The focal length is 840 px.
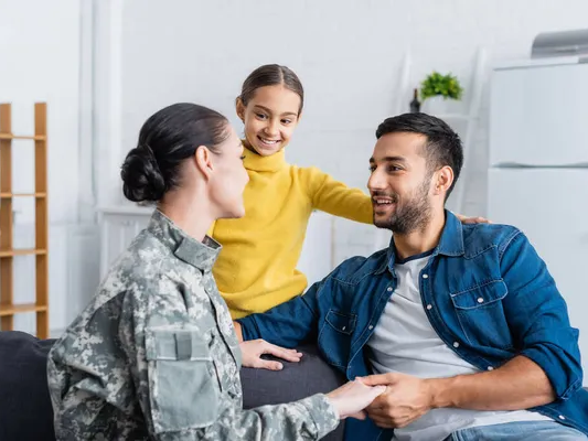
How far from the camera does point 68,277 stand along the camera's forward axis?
5.91m

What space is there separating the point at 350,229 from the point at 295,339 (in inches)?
106

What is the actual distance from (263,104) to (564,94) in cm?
198

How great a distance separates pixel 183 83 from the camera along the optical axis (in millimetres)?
5680

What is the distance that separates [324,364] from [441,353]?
30cm

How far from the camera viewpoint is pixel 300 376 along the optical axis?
207cm

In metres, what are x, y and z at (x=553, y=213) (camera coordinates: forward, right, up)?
(4.01, 1.23, 0.03)

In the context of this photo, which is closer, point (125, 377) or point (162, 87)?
point (125, 377)

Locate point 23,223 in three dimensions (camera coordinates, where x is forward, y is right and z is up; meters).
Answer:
(5.62, -1.80, -0.02)

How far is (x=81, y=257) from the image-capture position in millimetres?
5968

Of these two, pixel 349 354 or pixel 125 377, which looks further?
pixel 349 354

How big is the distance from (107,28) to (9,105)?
43.8 inches

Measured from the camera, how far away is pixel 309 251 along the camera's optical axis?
4.68m

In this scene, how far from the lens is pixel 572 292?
397cm

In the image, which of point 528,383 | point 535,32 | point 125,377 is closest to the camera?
point 125,377

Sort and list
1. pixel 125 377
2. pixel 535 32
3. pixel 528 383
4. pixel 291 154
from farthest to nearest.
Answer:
pixel 291 154 > pixel 535 32 > pixel 528 383 > pixel 125 377

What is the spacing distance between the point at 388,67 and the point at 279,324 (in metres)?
2.87

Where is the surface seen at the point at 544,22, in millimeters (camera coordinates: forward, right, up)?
(4358, 1288, 1018)

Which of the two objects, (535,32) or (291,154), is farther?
(291,154)

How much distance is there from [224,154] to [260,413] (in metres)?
0.49

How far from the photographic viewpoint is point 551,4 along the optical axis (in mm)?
4339

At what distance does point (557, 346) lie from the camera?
189cm

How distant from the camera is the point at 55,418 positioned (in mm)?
1540
